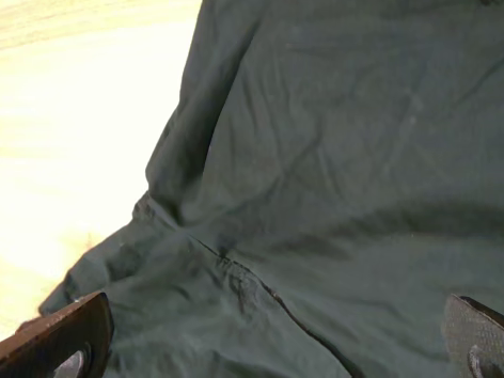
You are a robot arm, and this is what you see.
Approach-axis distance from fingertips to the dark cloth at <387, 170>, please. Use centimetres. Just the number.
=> 14.6
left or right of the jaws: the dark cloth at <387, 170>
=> right
